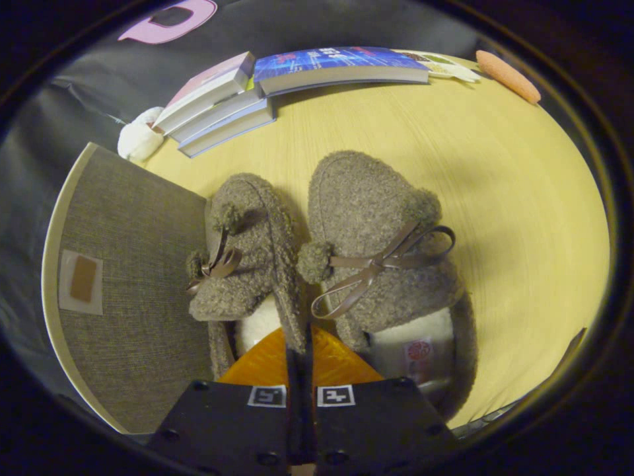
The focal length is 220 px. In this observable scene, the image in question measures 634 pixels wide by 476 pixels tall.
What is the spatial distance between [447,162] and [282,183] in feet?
0.578

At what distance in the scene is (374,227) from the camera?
0.107m

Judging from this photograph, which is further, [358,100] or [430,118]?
[358,100]

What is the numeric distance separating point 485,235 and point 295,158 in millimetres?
216

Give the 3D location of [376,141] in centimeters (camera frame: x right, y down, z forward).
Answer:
(6.6, -11.9, 20.6)

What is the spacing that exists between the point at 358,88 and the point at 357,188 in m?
0.260

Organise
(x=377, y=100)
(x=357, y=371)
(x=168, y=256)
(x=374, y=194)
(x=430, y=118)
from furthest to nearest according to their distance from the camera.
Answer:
1. (x=377, y=100)
2. (x=430, y=118)
3. (x=168, y=256)
4. (x=374, y=194)
5. (x=357, y=371)

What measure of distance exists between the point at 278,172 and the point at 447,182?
0.179m

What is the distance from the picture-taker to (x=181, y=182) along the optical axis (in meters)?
0.291

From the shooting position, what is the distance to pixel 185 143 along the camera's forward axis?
26.6 cm

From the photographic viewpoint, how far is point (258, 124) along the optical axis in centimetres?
26.6

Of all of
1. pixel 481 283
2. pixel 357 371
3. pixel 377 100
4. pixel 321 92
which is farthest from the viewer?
pixel 321 92

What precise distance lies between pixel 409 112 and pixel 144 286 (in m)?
0.339

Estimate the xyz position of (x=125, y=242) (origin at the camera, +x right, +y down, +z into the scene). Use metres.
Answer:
(-0.144, 0.002, 0.117)

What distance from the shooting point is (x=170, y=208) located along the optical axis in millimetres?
180

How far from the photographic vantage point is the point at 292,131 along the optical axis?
25.0cm

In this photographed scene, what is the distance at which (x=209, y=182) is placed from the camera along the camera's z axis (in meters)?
0.266

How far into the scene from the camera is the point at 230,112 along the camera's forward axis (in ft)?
0.799

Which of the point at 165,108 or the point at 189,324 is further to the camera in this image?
the point at 165,108

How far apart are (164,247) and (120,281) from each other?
63mm

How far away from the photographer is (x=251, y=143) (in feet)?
0.870

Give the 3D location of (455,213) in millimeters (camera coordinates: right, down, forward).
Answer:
(120, -26, 160)
